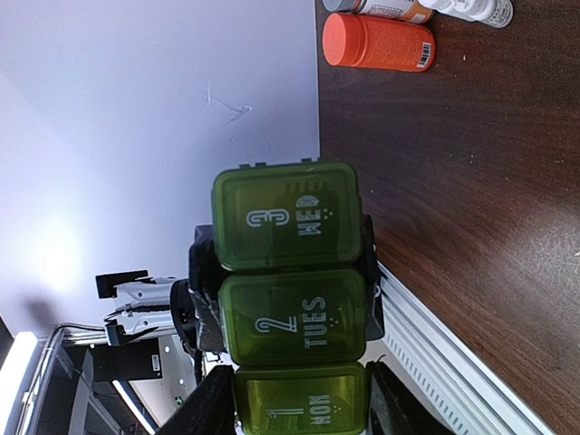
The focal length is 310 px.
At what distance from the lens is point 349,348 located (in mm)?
82

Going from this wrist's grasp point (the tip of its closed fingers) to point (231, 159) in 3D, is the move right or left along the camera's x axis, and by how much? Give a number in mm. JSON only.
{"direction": "left", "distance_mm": 132}

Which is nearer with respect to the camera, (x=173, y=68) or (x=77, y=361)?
(x=173, y=68)

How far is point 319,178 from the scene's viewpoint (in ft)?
0.293

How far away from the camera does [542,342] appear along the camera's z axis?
7.36 inches

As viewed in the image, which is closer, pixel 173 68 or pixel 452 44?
pixel 452 44

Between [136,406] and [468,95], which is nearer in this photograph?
[468,95]

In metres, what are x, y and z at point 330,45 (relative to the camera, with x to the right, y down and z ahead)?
(0.034, -0.162, 0.262)

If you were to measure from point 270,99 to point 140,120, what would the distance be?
10.56 inches

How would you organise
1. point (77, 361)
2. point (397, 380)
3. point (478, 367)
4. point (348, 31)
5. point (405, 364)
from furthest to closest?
point (77, 361)
point (405, 364)
point (478, 367)
point (348, 31)
point (397, 380)

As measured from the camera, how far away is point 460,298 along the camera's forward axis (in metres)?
0.289

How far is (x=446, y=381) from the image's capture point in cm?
31.0

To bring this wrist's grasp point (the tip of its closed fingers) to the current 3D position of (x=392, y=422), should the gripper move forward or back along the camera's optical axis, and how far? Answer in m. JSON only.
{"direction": "back", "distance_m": 0.031}

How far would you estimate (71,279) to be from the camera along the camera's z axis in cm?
60.0

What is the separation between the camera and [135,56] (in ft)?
1.607

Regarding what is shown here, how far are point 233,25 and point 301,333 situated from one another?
61.5 centimetres

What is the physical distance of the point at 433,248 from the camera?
1.077ft

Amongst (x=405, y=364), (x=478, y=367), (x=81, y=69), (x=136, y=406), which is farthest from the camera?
(x=136, y=406)

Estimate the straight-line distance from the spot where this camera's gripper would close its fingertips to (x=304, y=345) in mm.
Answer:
21

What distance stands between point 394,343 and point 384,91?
0.365 m

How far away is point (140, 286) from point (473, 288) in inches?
14.37

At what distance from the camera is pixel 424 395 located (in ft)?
1.171

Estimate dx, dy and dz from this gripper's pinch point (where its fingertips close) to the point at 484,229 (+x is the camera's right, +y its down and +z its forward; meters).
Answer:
(0.177, -0.041, 0.159)

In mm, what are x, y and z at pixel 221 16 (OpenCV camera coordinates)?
(-144, -393, 510)

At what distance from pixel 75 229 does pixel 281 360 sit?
2.258 ft

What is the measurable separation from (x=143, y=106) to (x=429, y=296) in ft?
1.939

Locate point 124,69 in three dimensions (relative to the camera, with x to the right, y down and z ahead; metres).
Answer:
(-0.332, -0.286, 0.492)
